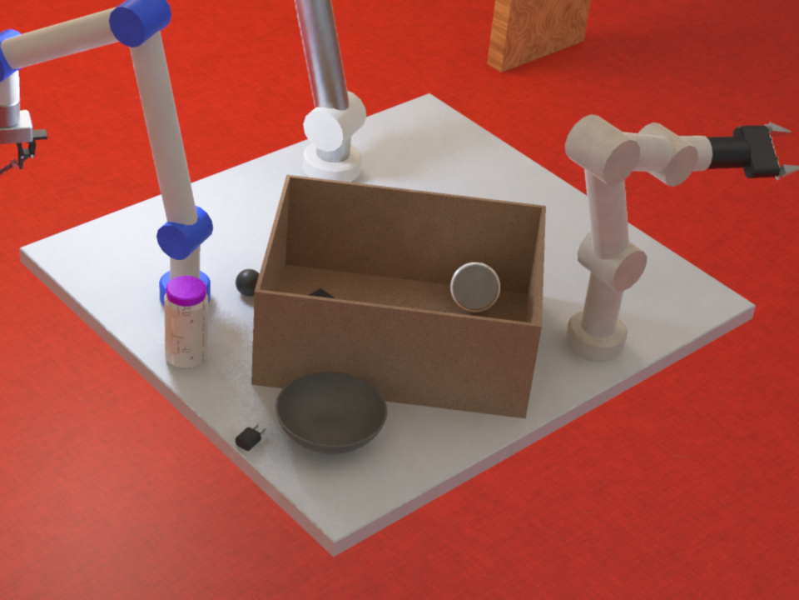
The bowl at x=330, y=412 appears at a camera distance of 228 centimetres.
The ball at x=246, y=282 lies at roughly 246 centimetres from the camera.
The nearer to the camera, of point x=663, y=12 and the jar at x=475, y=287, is the jar at x=475, y=287.
